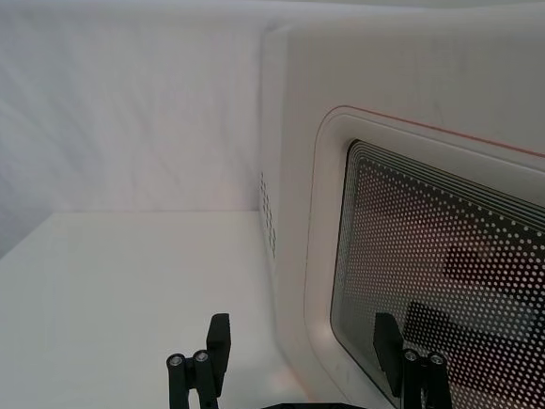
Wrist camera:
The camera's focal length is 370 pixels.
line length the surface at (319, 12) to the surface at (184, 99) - 0.21 m.
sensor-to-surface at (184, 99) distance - 0.50 m.
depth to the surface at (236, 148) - 0.53 m.
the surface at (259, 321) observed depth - 0.36 m.
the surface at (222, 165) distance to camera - 0.54 m.
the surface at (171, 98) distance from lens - 0.50 m.
